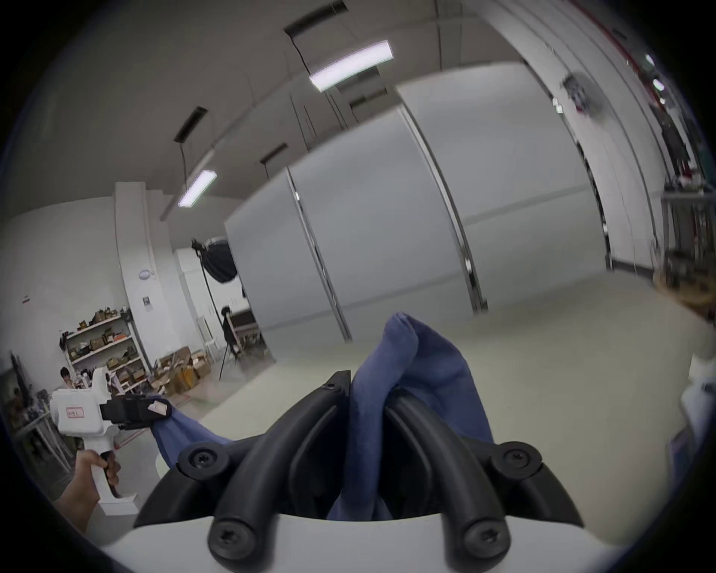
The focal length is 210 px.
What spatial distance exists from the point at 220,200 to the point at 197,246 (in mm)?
5868

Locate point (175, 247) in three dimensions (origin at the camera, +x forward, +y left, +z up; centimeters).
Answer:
(487.5, 560.9, 121.3)

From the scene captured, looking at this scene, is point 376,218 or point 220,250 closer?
point 376,218

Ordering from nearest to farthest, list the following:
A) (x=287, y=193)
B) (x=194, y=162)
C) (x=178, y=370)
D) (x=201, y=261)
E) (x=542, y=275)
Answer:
(x=542, y=275) → (x=287, y=193) → (x=178, y=370) → (x=201, y=261) → (x=194, y=162)

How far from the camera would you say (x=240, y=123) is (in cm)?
295.2

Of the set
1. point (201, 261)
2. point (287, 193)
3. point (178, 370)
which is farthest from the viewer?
point (201, 261)

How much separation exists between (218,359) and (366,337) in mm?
4117

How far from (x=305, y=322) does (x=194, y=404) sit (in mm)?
1977

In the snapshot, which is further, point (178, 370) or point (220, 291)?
point (220, 291)

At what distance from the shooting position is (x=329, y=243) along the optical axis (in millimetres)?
1555

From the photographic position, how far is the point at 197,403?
1.893m

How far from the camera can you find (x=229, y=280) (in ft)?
10.763

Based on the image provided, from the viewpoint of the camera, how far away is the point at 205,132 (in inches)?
138.14

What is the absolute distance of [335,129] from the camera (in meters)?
3.595

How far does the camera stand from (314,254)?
1.609 metres

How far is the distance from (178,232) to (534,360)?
8.017 meters

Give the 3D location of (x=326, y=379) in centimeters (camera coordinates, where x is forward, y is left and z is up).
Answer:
(85.5, 13.3, -39.8)

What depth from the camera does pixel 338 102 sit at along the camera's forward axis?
15.217 ft

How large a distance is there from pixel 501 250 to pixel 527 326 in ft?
2.322

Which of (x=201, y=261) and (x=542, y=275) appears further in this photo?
(x=201, y=261)

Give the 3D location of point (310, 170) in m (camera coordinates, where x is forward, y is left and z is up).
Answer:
(1.467, 0.368, 0.903)

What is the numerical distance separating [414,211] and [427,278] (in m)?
0.448

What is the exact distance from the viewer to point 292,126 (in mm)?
5096
